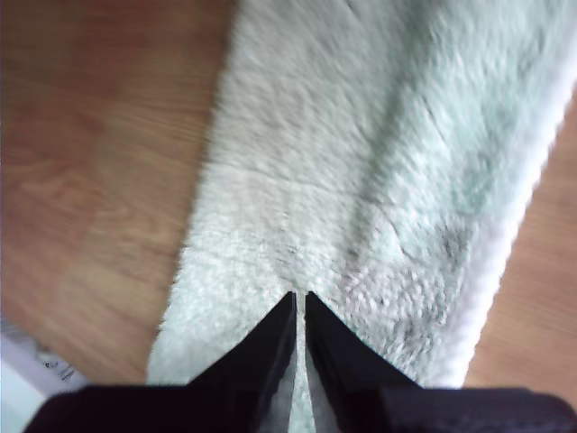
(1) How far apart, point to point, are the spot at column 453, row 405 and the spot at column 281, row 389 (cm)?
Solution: 4.9
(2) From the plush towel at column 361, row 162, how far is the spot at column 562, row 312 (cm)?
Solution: 8.6
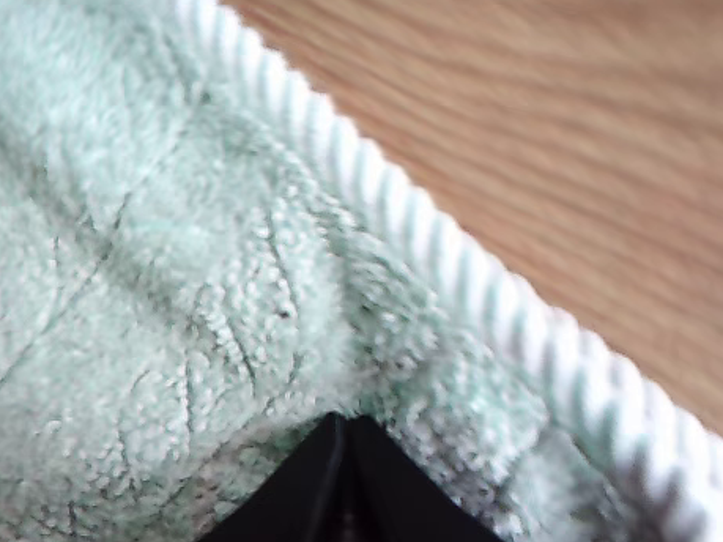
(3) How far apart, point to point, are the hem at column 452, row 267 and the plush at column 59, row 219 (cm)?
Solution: 7.9
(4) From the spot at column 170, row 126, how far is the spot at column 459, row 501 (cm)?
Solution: 8.6
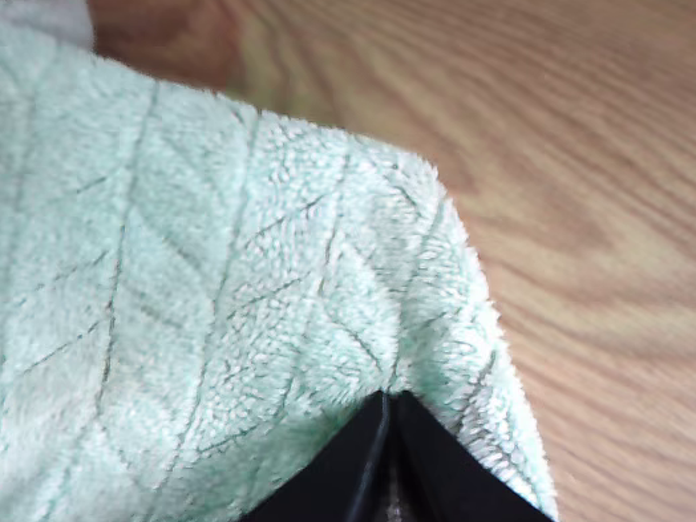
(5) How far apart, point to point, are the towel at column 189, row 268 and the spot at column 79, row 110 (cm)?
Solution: 3.8
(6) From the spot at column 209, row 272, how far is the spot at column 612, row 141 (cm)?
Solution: 10.4
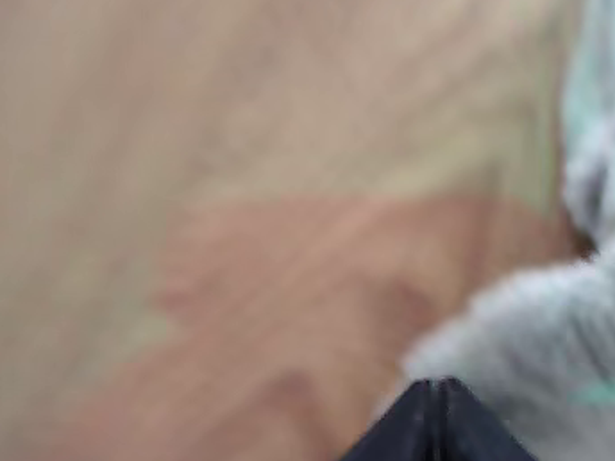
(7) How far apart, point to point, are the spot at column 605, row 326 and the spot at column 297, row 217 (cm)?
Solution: 7.5
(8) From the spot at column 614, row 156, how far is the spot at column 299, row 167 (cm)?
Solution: 7.1
